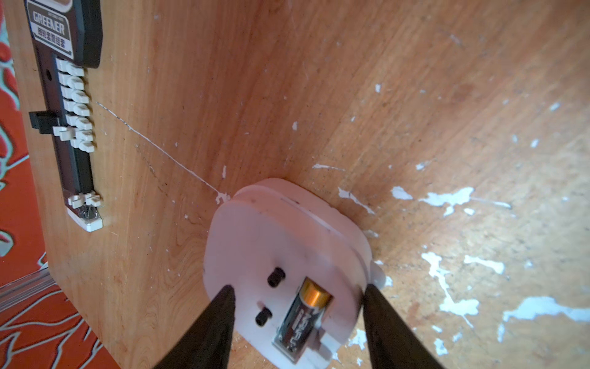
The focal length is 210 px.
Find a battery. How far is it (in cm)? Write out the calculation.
Location: (298, 326)
Endpoints: (287, 312), (313, 326)
Size in the image = √((313 − 287)² + (326 − 312)²) = 30 px
Actual size ≈ 1.3 cm
Depth = focal length × actual size / size in the image = 210 × 1.3 / 30 = 9.1 cm
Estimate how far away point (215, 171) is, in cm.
15.2
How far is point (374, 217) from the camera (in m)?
0.110
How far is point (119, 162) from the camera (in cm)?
20.6
